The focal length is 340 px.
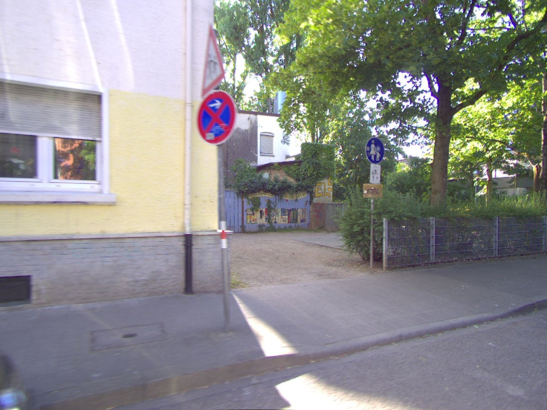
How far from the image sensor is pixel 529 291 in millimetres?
6067

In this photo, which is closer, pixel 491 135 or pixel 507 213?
pixel 507 213

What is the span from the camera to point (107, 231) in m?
4.93

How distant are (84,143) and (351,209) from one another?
5.88 meters

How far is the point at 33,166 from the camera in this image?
4.65m

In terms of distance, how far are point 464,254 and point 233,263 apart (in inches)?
237

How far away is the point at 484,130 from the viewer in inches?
643

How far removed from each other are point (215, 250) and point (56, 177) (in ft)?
8.54

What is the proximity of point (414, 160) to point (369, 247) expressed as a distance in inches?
886

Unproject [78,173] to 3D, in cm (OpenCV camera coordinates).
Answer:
(-302, -47, 505)

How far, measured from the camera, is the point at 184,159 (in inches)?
213

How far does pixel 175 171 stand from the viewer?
5450mm

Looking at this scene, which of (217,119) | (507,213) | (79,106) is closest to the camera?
(217,119)

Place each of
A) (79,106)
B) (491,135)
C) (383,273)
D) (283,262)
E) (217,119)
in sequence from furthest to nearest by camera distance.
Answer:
1. (491,135)
2. (283,262)
3. (383,273)
4. (79,106)
5. (217,119)

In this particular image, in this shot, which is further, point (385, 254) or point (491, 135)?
point (491, 135)

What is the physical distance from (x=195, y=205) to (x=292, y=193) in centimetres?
1358

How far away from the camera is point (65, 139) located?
5.20 meters

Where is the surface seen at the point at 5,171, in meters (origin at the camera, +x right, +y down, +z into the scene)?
(-3.91, -0.48, 4.71)

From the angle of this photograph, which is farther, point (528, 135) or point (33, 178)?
point (528, 135)

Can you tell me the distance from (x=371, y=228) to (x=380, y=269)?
3.72 feet

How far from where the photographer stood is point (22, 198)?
4.40 metres

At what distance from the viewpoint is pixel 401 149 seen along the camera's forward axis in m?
34.6

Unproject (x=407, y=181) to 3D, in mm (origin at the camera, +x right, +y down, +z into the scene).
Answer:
(11714, -1958, 30131)
